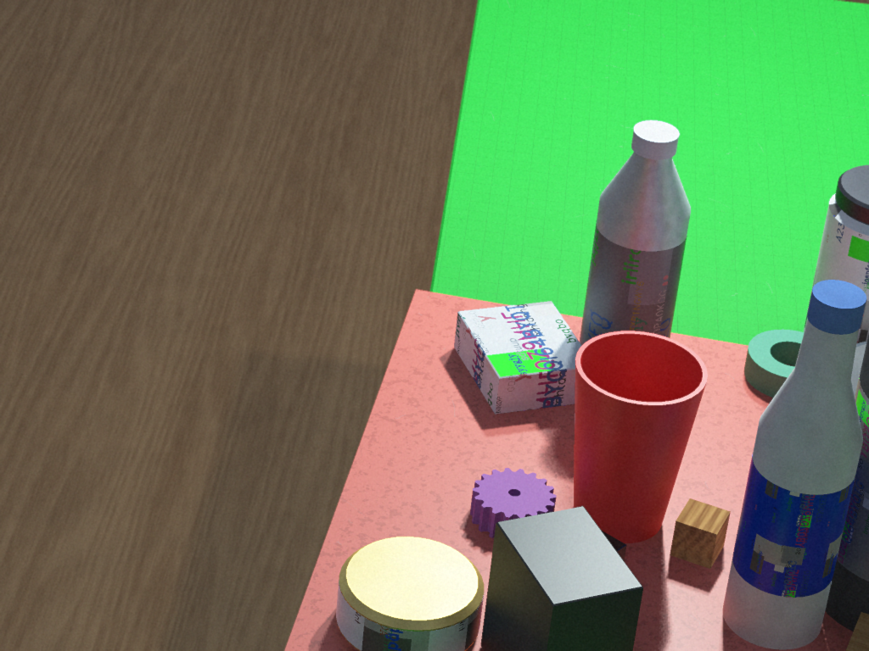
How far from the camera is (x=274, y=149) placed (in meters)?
3.476

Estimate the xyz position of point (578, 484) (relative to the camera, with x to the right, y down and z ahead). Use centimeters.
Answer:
(9.0, 9.9, 150.4)

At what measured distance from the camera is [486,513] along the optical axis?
1.498 metres

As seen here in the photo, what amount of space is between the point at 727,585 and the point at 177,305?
1.742m

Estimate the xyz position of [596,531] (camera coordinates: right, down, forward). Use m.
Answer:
(0.091, 0.116, 1.363)

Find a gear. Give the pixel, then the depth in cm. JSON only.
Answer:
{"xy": [509, 497], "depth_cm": 150.5}

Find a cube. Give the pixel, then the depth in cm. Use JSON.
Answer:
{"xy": [699, 533], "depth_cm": 148.4}

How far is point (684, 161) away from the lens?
6.377 feet

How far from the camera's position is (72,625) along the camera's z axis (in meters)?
2.561

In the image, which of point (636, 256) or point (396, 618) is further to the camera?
point (636, 256)

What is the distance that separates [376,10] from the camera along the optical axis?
389.5 cm

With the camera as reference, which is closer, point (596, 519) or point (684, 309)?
point (596, 519)

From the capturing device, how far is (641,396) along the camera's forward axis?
152.0 cm

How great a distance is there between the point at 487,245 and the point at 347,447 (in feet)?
3.600

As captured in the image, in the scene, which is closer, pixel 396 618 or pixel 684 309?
pixel 396 618

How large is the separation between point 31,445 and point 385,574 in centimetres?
148.6

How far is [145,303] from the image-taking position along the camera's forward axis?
3.102 metres

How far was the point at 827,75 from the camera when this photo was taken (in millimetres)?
2100

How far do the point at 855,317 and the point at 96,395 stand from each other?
1.719 meters
